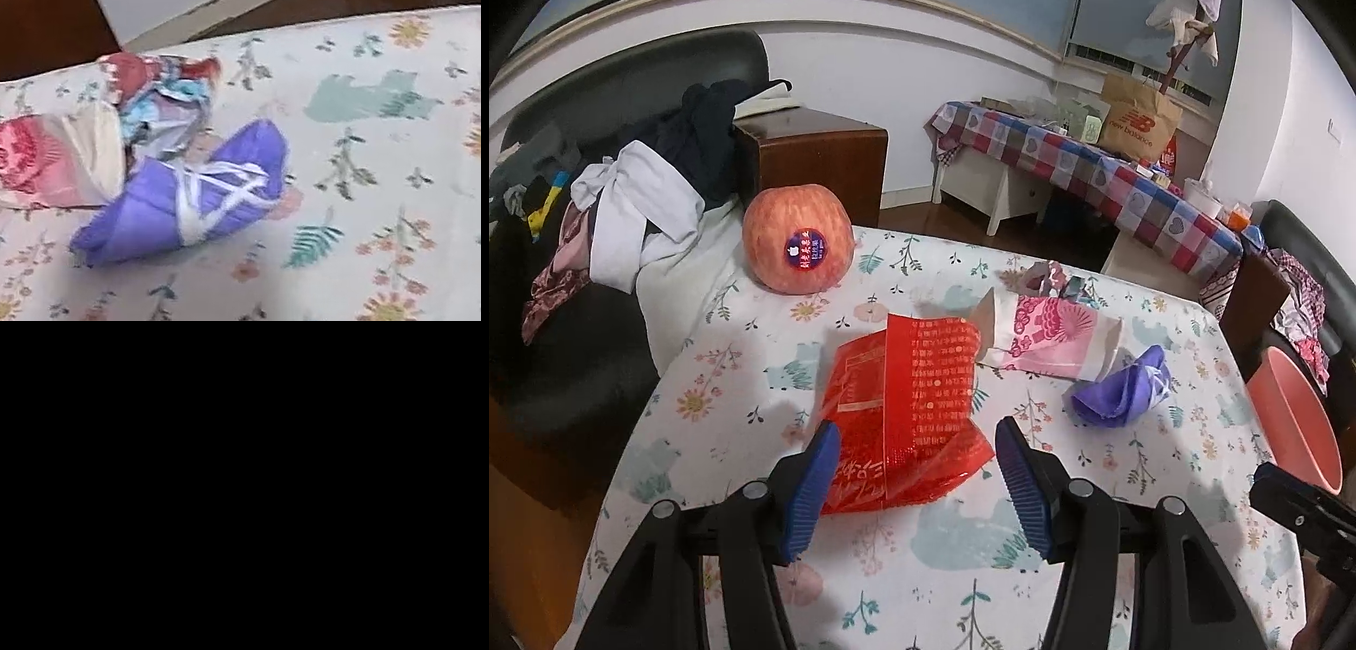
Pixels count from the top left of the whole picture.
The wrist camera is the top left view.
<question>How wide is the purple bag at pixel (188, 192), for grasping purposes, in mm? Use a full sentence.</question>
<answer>Side to side, the width of the purple bag at pixel (188, 192) is about 36 mm.</answer>
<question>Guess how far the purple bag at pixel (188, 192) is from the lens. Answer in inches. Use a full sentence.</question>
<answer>From the lens, the purple bag at pixel (188, 192) is about 8.6 in away.</answer>
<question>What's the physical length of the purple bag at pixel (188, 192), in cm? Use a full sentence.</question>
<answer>The length of the purple bag at pixel (188, 192) is about 9.7 cm.</answer>
